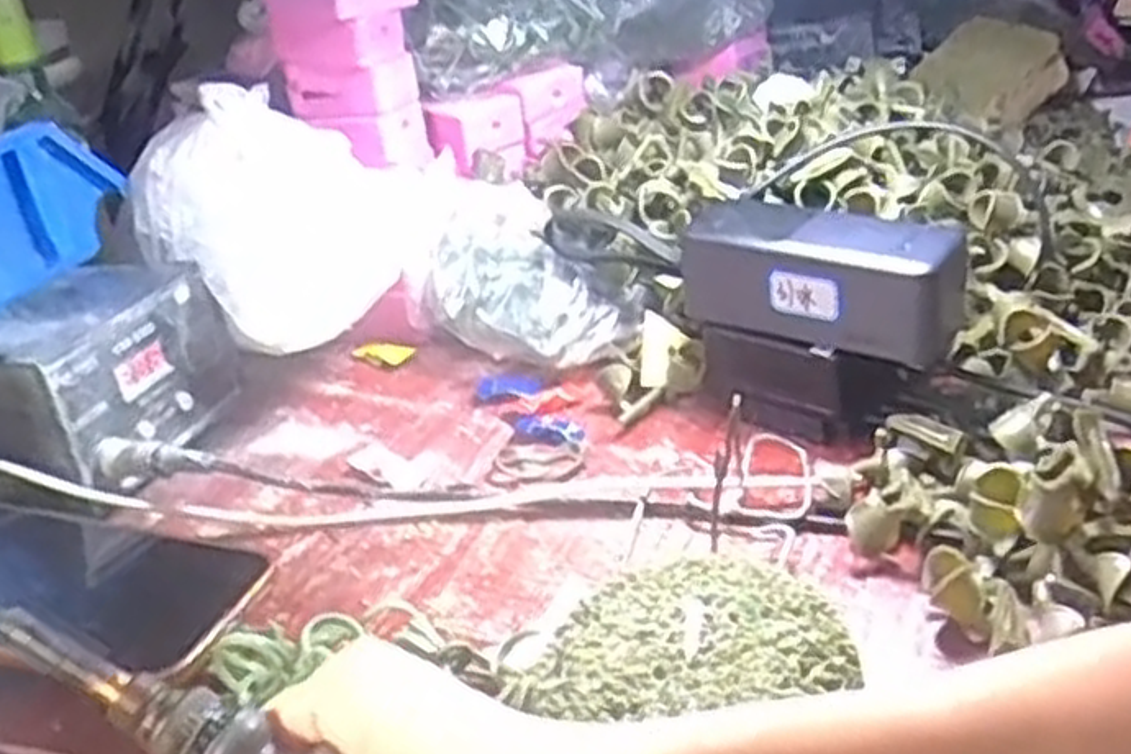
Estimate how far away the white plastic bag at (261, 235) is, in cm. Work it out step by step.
Edge pixels: (171, 120), (376, 302)
True size ≈ 15.0 cm
Size in pixels = √((376 − 171)² + (302 − 120)²) = 274 px
Focal length ≈ 1120 px
Distance = focal length × true size / size in pixels = 1120 × 15.0 / 274 = 61.3 cm
